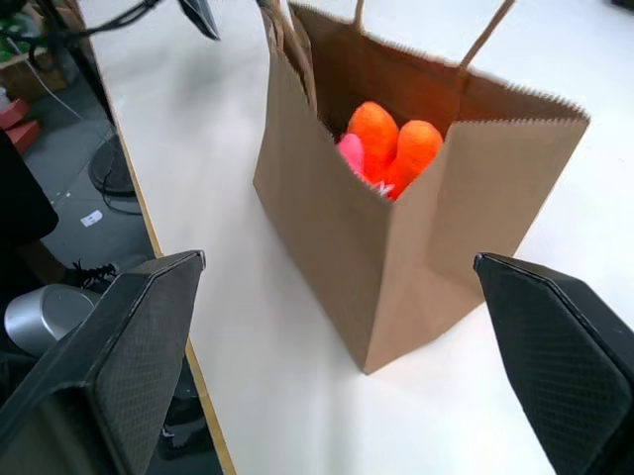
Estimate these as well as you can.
[INFO] the orange plush toy @ (390, 147) observed depth: 25.3 centimeters
[INFO] the spot at pixel (290, 367) ↔ the spot at pixel (429, 166) distance: 14.7 centimeters
[INFO] closer to camera (the spot at pixel (289, 411) vs the spot at pixel (241, 316)): The spot at pixel (289, 411)
[INFO] the spot at pixel (290, 367) camera depth: 23.3 centimeters
